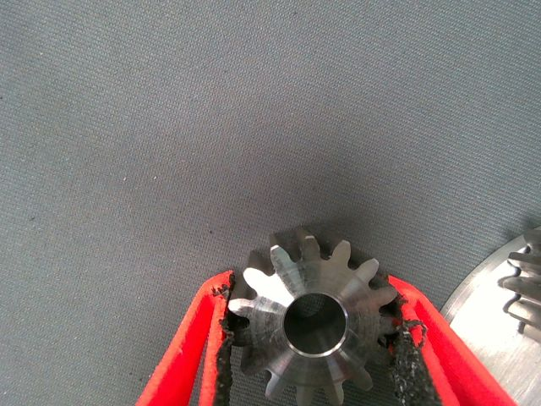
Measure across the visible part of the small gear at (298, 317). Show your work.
Actual size ≈ 3.6 cm
Edges: (230, 301), (379, 337)
Size in pixels = √((379 - 230)² + (337 - 301)²) = 153 px
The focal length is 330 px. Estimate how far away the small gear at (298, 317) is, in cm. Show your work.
Depth = focal length · actual size / size in pixels = 330 · 3.6 / 153 = 7.8 cm
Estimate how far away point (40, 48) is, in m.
0.09
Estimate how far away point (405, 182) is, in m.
0.10
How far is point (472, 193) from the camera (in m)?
0.10
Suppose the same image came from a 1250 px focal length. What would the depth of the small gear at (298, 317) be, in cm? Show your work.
Depth = focal length · actual size / size in pixels = 1250 · 3.6 / 153 = 29.4 cm
